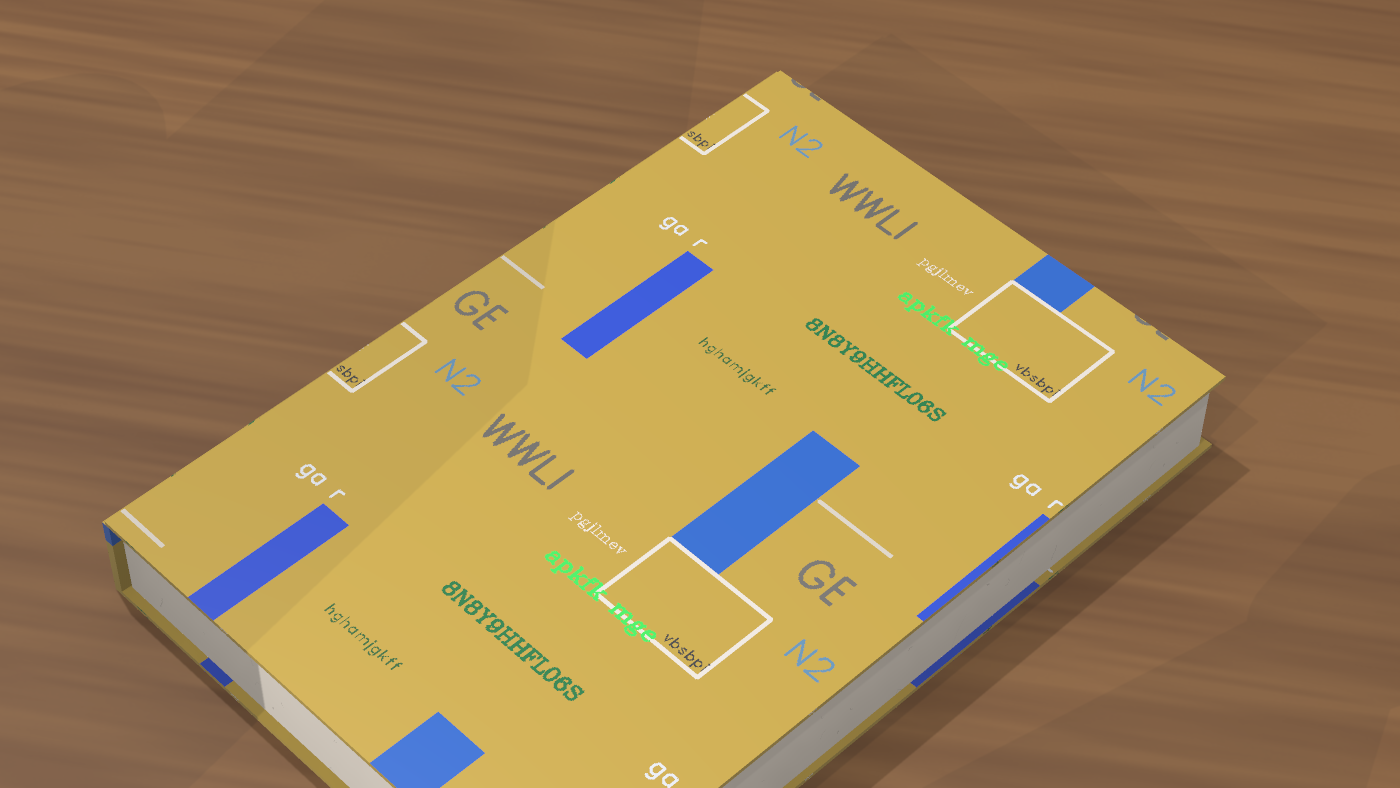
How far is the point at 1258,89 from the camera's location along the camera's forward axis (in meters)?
0.66

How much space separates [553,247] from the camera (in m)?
0.60

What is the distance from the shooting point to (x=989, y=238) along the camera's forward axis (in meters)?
0.60

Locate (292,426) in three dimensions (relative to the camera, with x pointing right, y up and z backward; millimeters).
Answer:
(-74, -6, -571)

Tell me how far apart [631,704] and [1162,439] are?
0.12 metres

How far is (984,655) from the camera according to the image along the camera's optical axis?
563 mm

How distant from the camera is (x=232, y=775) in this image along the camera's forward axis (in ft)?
1.78

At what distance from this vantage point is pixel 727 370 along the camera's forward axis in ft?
1.91

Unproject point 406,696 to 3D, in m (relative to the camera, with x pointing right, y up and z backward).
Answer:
(-0.050, -0.051, -0.531)

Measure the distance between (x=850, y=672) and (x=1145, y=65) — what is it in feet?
0.62

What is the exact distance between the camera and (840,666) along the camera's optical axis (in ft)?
1.76

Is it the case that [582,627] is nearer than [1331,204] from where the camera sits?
Yes

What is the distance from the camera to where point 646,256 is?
1.970 ft

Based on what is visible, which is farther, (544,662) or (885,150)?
(885,150)

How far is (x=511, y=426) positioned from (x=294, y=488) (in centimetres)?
4.1

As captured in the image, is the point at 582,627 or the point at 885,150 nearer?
the point at 582,627

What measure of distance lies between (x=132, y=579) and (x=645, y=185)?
4.99 inches
